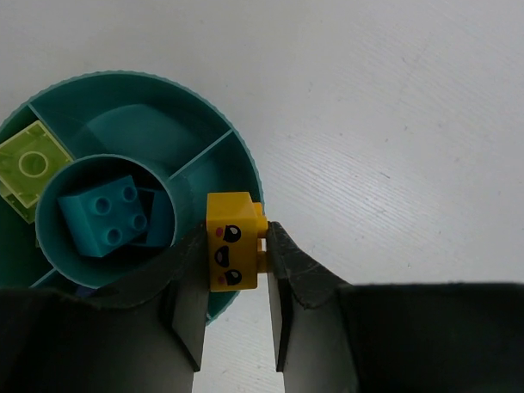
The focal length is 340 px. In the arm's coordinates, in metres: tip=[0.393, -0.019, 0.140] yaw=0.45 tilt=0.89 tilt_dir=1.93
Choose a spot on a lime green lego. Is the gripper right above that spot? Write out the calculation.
Lime green lego: at (27, 164)
Where the gripper would land: (237, 228)
Error right in the picture: about -0.103 m
Error up in the picture: about 0.031 m
Picture right, in the arm's axes = (cos(yaw), sin(yaw)) = (cos(0.45), sin(0.45)) = (0.900, 0.435)
Picture up, in the arm's axes = (-sin(yaw), cos(yaw)) = (-0.435, 0.900)
Move = error right * picture right + error up * picture up = -0.103 * (0.900, 0.435) + 0.031 * (-0.435, 0.900) = (-0.106, -0.017) m
New position = tip + move = (0.393, -0.019) + (-0.106, -0.017) = (0.287, -0.036) m
Length of the move = sqrt((-0.106)^2 + (-0.017)^2) = 0.107 m
Lined up (within 0.02 m)? 0.107 >= 0.02, so no
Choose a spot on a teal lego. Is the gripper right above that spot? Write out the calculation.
Teal lego: at (104, 214)
Where the gripper would land: (237, 228)
Error right in the picture: about -0.061 m
Error up in the picture: about 0.006 m
Picture right, in the arm's axes = (cos(yaw), sin(yaw)) = (cos(0.45), sin(0.45)) = (0.900, 0.435)
Picture up, in the arm's axes = (-sin(yaw), cos(yaw)) = (-0.435, 0.900)
Move = error right * picture right + error up * picture up = -0.061 * (0.900, 0.435) + 0.006 * (-0.435, 0.900) = (-0.058, -0.021) m
New position = tip + move = (0.393, -0.019) + (-0.058, -0.021) = (0.335, -0.040) m
Length of the move = sqrt((-0.058)^2 + (-0.021)^2) = 0.062 m
Lined up (within 0.02 m)? 0.062 >= 0.02, so no
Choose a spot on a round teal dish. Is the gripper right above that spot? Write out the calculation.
Round teal dish: at (115, 90)
Where the gripper would land: (237, 228)
Error right in the picture: about -0.068 m
Error up in the picture: about 0.077 m
Picture right, in the arm's axes = (cos(yaw), sin(yaw)) = (cos(0.45), sin(0.45)) = (0.900, 0.435)
Picture up, in the arm's axes = (-sin(yaw), cos(yaw)) = (-0.435, 0.900)
Move = error right * picture right + error up * picture up = -0.068 * (0.900, 0.435) + 0.077 * (-0.435, 0.900) = (-0.095, 0.040) m
New position = tip + move = (0.393, -0.019) + (-0.095, 0.040) = (0.298, 0.021) m
Length of the move = sqrt((-0.095)^2 + 0.040^2) = 0.103 m
Lined up (within 0.02 m)? 0.103 >= 0.02, so no
